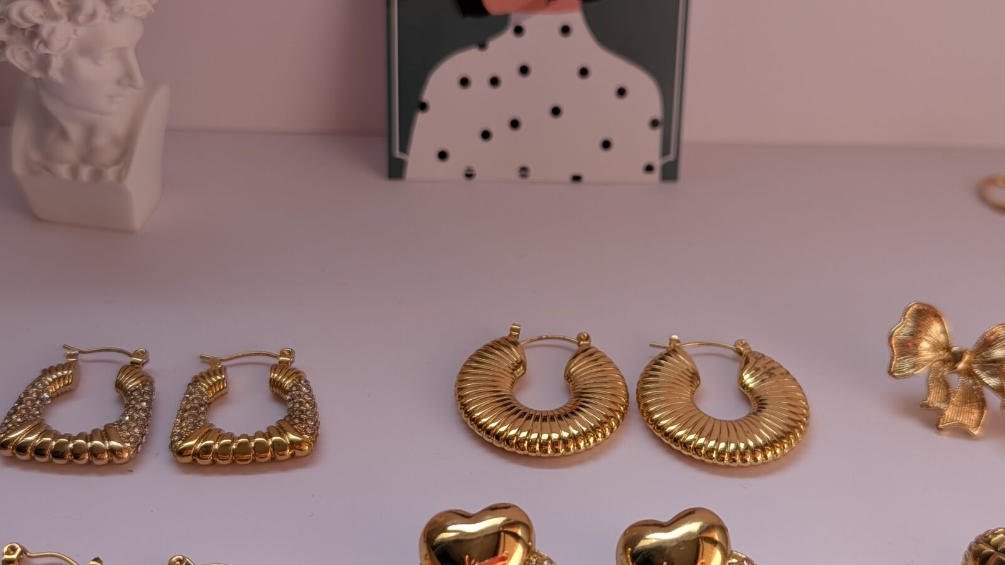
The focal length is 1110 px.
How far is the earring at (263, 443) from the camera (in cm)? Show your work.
Endpoints: (173, 423), (319, 423)
Physical size ≈ 2.5 cm
Apparent size = 319 − 173 = 146 px
Depth = focal length × physical size ÷ apparent size = 1110 × 2.5 ÷ 146 = 19.0 cm
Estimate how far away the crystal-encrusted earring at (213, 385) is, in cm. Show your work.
Endpoints: (174, 420), (318, 419)
Physical size ≈ 2.4 cm
Apparent size = √((318 − 174)² + (420 − 419)²) = 144 px
Depth = focal length × physical size ÷ apparent size = 1110 × 2.4 ÷ 144 = 18.5 cm
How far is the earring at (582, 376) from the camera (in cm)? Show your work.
Endpoints: (455, 389), (627, 389)
Physical size ≈ 3.0 cm
Apparent size = 627 − 455 = 172 px
Depth = focal length × physical size ÷ apparent size = 1110 × 3.0 ÷ 172 = 19.4 cm
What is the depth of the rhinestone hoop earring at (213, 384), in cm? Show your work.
Endpoints: (172, 428), (318, 427)
Physical size ≈ 2.5 cm
Apparent size = √((318 − 172)² + (428 − 427)²) = 146 px
Depth = focal length × physical size ÷ apparent size = 1110 × 2.5 ÷ 146 = 19.0 cm
